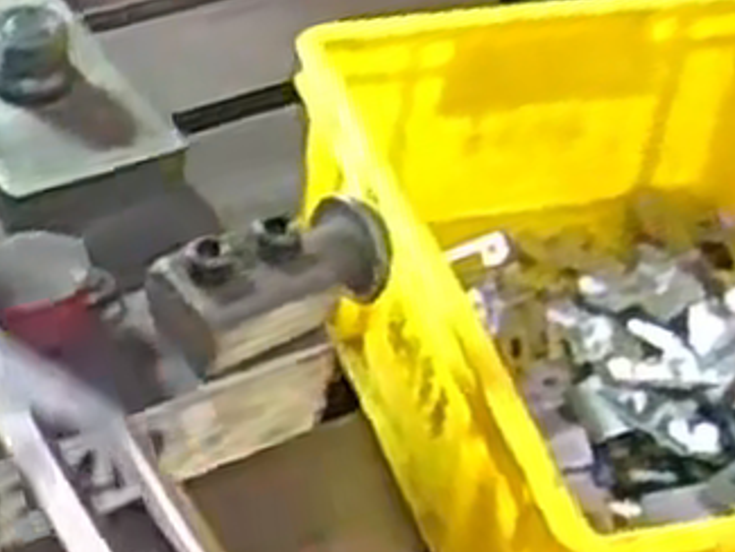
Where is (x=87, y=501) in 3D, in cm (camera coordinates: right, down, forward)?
(-7.5, 6.0, 46.1)

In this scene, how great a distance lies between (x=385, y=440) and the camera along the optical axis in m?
0.81

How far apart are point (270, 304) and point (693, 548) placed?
0.18 metres

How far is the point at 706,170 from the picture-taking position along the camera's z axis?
980mm

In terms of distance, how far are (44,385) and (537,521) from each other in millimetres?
240

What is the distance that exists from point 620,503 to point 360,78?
27.4cm

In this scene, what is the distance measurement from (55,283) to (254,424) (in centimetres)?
9.7

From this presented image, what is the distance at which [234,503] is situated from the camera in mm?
828

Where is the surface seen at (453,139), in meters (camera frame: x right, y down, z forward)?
(0.045, -0.072, 0.912)

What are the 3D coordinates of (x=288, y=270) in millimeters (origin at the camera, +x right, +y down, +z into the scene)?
(-30, -2, 649)

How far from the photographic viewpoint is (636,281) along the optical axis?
0.84 m

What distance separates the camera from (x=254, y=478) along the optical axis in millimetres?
831

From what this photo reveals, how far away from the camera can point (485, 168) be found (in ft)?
3.04

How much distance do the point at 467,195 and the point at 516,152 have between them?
0.115 ft

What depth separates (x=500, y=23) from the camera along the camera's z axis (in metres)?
0.88

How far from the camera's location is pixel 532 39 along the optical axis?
0.89 m

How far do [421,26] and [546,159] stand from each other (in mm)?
109

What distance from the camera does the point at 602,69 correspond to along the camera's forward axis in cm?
90.9
